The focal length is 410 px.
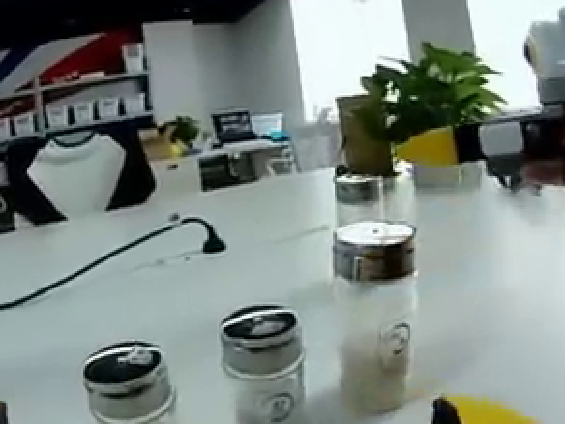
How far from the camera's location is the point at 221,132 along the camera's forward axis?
3.382 meters

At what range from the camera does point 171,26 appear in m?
4.846

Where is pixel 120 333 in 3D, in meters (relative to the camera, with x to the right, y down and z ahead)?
(-0.166, 0.128, 0.387)

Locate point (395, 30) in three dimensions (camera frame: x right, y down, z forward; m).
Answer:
(0.955, -1.462, 2.992)

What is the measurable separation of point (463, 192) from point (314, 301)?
0.631 meters

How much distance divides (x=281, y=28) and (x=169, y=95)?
1.660 metres

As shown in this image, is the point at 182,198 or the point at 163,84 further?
the point at 163,84

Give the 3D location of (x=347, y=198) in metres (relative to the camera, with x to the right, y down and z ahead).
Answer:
(0.071, -0.015, 0.439)

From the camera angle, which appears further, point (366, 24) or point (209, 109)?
point (209, 109)

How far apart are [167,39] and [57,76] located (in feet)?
4.948

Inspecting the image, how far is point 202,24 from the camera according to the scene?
16.607ft

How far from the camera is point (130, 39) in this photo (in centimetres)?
467.6

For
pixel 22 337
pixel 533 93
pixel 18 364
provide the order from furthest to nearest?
pixel 533 93 > pixel 22 337 > pixel 18 364

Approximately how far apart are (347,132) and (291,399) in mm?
1083

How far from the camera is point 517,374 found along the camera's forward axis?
0.262 m

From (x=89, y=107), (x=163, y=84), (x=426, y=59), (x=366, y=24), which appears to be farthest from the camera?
(x=163, y=84)

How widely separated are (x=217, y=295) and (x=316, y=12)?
157.93 inches

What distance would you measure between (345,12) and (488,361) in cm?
376.6

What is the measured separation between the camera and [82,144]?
45.96 inches

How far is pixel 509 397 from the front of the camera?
23.9 cm

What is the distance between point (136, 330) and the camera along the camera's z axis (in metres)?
0.396

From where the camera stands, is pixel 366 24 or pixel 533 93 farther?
pixel 366 24

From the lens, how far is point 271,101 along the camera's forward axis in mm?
4984
